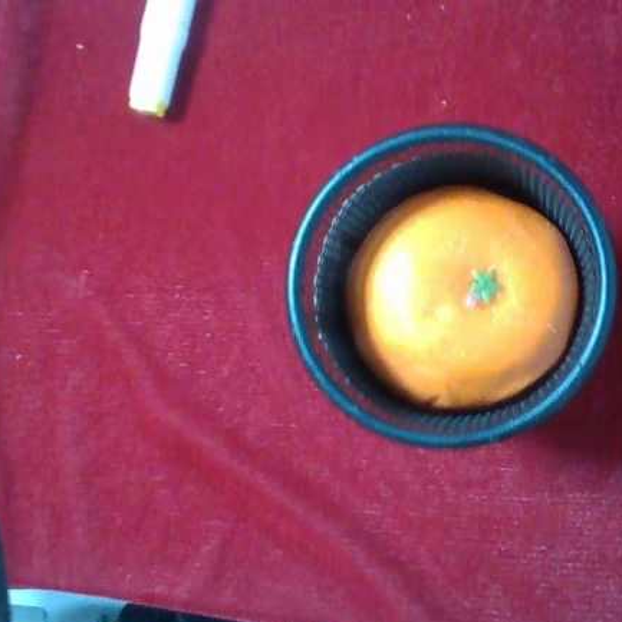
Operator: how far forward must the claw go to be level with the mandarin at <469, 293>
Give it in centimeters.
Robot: approximately 14.8 cm
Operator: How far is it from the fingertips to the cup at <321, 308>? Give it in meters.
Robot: approximately 0.150 m
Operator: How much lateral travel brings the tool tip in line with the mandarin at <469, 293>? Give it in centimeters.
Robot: right 4.6 cm
